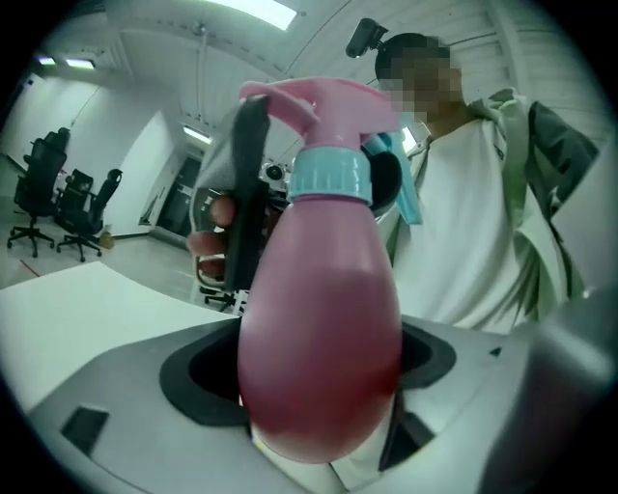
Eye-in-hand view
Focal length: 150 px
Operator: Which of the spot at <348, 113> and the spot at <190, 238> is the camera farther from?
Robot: the spot at <190, 238>
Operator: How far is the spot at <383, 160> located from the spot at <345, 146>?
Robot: 4.1 centimeters
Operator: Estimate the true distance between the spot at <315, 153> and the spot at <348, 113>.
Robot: 3.1 centimeters
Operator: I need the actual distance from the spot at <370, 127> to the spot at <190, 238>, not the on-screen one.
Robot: 12.6 centimeters
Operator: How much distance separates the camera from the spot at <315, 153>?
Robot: 5.9 centimeters
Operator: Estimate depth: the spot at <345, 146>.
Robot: 5.8 centimeters
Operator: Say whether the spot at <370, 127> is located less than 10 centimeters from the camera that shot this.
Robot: yep
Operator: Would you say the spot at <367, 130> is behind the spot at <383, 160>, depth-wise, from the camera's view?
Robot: nope
